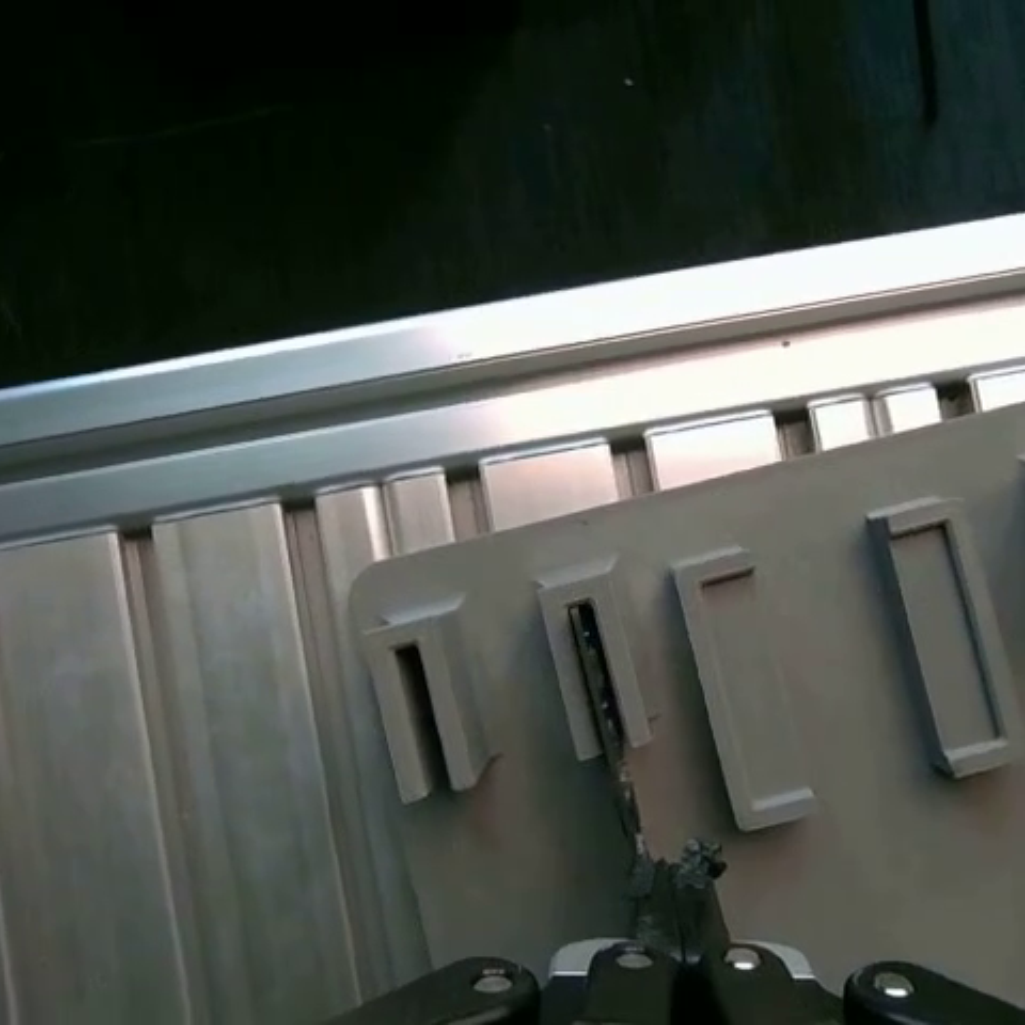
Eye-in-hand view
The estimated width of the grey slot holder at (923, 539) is 0.02 meters.
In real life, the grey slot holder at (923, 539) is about 0.06 meters long.
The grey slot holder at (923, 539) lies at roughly 0.19 meters from the camera.
